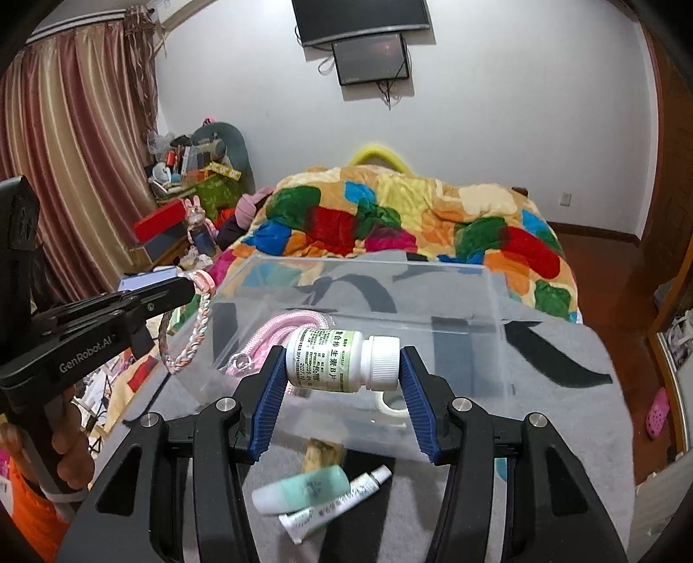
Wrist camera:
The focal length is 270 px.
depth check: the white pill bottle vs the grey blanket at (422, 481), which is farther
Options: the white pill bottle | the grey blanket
the grey blanket
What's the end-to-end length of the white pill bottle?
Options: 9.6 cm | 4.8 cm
4.8 cm
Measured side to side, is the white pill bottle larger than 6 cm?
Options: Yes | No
No
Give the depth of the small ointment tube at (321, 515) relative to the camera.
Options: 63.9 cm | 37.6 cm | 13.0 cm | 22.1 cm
13.0 cm
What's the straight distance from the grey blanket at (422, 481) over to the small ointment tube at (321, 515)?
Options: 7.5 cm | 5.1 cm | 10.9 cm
7.5 cm
